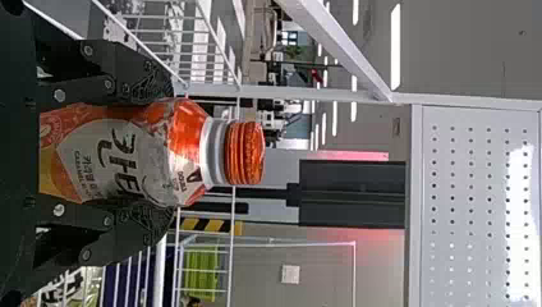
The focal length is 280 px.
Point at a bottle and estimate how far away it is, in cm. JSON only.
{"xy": [155, 151], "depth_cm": 12.0}
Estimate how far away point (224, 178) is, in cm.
13.4
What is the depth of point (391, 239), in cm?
188.7
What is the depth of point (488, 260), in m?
0.374
